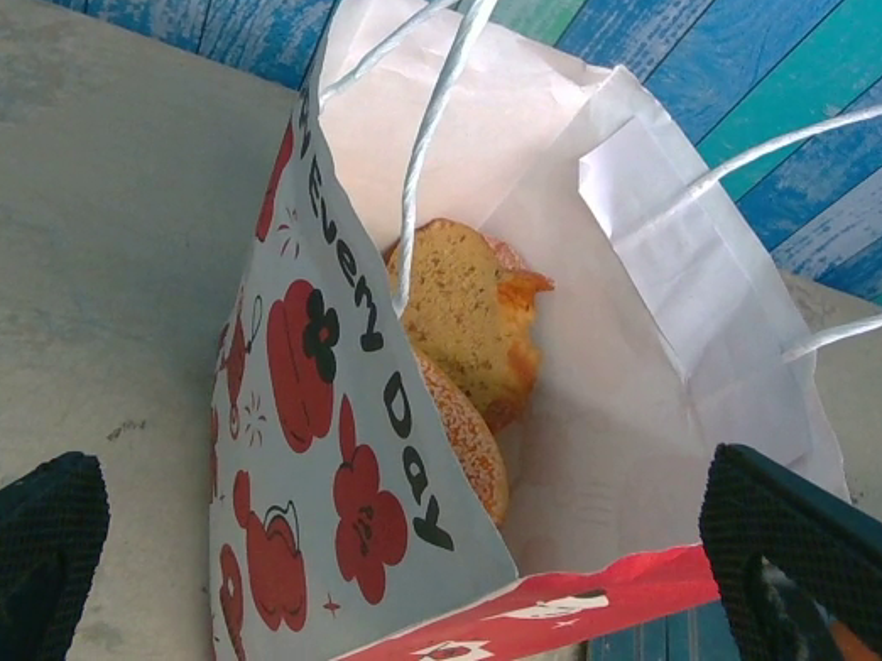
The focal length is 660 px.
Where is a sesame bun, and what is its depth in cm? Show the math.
Pixel: (479, 450)
Opposite edges: (433, 362), (506, 509)
Size in the image = sqrt((506 - 433)^2 + (509 - 362)^2) = 164 px
Real size: about 6.9 cm
Distance = focal length * real size / size in the image = 660 * 6.9 / 164 = 27.8 cm
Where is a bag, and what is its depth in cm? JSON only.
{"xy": [338, 475], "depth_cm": 19.4}
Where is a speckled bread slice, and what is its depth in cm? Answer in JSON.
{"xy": [465, 315], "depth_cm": 32.3}
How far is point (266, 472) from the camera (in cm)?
24.2
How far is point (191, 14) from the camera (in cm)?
55.8
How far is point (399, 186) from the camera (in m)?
0.323
